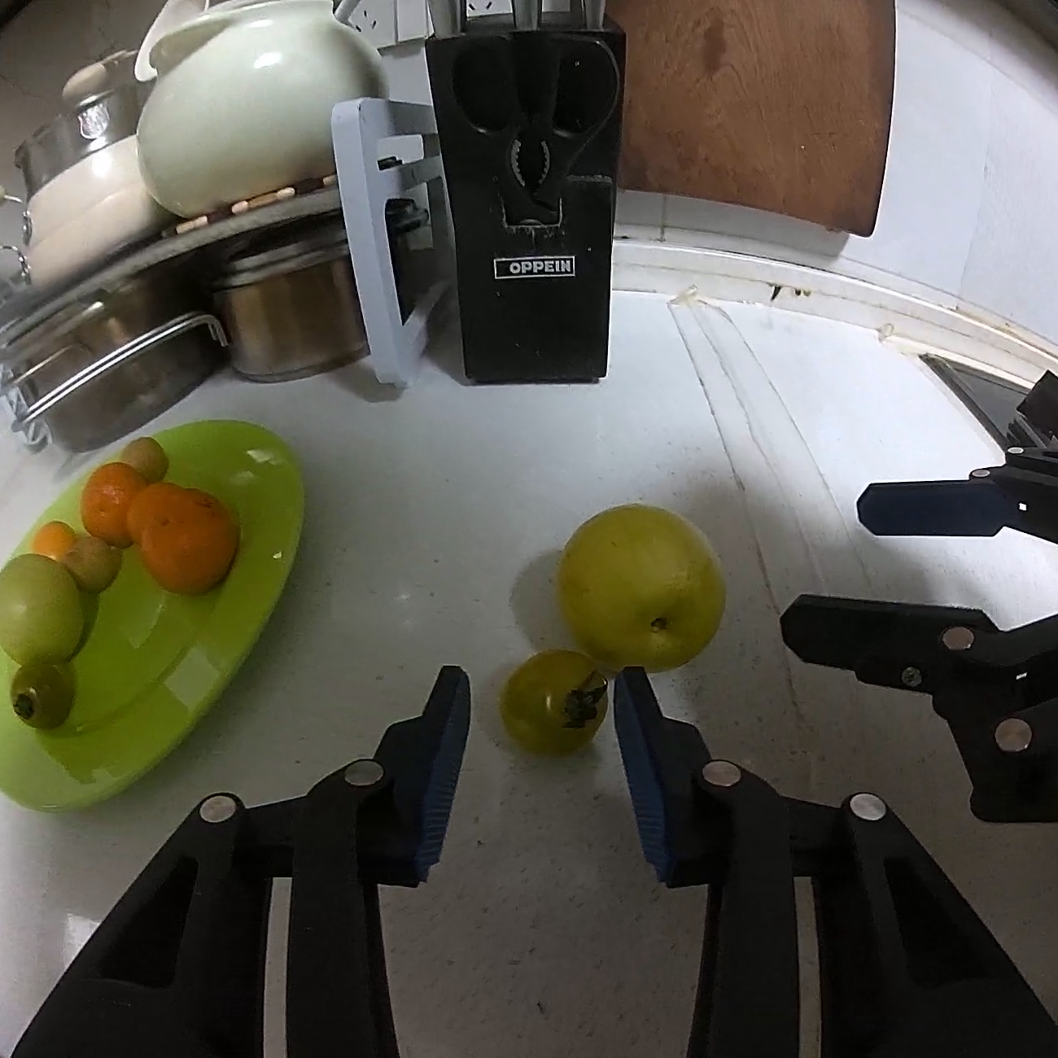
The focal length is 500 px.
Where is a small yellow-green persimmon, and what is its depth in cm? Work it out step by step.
Pixel: (553, 713)
Opposite edges: (552, 649), (552, 757)
Size in the image = 757 - 649 = 108 px
Actual size: about 2.9 cm
Distance = focal length * actual size / size in the image = 500 * 2.9 / 108 = 13.4 cm
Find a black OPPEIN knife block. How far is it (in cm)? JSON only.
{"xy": [535, 212], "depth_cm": 21.0}
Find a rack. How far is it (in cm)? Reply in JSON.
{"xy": [377, 245], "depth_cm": 19.4}
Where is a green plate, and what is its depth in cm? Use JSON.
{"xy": [238, 652], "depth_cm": 13.7}
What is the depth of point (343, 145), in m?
0.151
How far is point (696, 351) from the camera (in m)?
0.310
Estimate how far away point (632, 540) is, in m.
0.132
